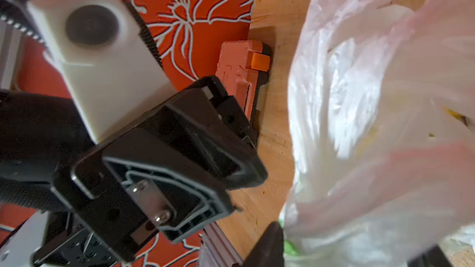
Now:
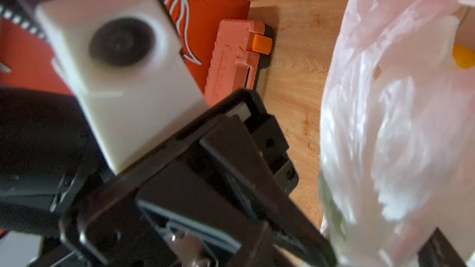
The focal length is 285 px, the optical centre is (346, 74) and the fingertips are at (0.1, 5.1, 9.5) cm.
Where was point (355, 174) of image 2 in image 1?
[314, 130]
